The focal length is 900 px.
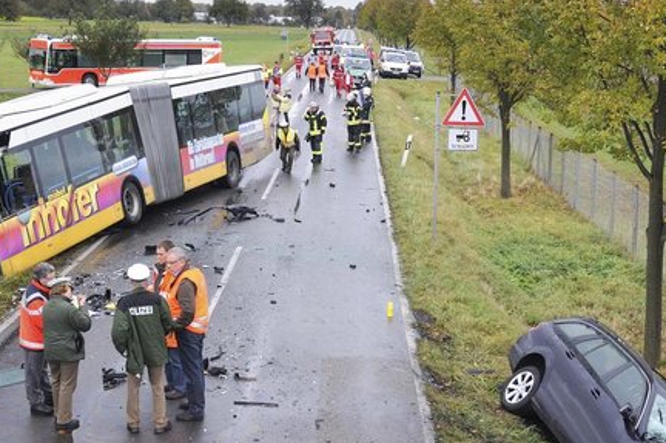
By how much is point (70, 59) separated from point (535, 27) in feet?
93.4

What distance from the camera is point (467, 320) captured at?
13805 millimetres

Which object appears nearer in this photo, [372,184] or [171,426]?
[171,426]

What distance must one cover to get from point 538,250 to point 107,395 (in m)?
11.6

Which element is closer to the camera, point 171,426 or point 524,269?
point 171,426

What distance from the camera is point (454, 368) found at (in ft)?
39.3

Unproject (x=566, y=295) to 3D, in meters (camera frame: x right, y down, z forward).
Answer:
(4.18, 1.33, 16.28)

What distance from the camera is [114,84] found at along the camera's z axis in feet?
69.5

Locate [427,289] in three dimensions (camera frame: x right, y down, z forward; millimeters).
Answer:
(1573, 1132, 15047)

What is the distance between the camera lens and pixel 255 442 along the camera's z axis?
9.36m

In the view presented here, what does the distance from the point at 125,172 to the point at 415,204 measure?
21.9ft

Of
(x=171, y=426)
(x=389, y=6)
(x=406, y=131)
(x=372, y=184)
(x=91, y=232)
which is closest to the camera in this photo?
(x=171, y=426)

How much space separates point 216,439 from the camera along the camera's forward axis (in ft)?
30.8

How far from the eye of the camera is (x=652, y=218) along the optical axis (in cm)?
1303

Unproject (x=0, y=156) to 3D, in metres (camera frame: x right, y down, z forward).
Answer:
(-5.68, -1.10, 15.32)

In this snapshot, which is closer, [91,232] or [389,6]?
[91,232]

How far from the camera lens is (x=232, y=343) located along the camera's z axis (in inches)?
485

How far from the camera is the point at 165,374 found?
1048 cm

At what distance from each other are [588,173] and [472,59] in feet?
22.4

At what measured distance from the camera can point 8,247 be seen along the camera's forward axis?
1515cm

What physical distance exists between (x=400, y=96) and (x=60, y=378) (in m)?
41.0

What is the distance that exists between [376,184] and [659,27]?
13018 millimetres

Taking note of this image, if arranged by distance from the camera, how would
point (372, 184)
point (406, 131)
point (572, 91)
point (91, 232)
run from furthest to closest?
1. point (406, 131)
2. point (372, 184)
3. point (91, 232)
4. point (572, 91)
